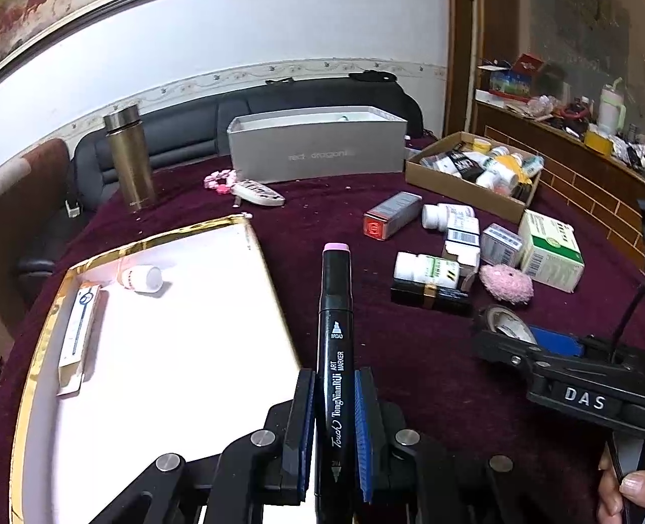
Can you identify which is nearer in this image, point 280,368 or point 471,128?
point 280,368

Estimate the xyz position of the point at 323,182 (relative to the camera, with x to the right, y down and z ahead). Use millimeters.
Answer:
(2, -129, 487)

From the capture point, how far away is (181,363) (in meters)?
0.219

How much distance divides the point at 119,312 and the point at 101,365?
0.066 metres

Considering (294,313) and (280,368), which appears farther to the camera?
(294,313)

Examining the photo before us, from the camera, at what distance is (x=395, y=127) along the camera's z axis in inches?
18.58

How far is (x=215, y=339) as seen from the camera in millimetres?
239

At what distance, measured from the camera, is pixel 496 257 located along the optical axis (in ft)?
0.992

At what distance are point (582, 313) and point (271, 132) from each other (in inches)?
18.86

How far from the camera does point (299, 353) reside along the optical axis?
22.9 cm

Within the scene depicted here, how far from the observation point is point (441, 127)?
1.803 metres

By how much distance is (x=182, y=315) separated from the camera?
26.2 cm

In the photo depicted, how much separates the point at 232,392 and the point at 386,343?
124mm

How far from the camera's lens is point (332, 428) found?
0.097m

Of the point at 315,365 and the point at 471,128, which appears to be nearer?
the point at 315,365

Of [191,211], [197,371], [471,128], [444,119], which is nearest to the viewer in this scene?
[197,371]

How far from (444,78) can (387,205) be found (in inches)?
71.69

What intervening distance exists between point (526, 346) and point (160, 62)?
1826 mm

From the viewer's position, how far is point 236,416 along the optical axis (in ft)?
0.600

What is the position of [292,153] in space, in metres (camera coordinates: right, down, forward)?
(-0.048, -0.173, 0.470)

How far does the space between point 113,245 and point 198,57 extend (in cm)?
142.6

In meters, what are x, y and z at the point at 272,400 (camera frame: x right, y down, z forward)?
(-0.035, 0.093, 0.192)

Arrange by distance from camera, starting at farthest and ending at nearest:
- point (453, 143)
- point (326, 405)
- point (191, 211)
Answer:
point (453, 143) → point (191, 211) → point (326, 405)
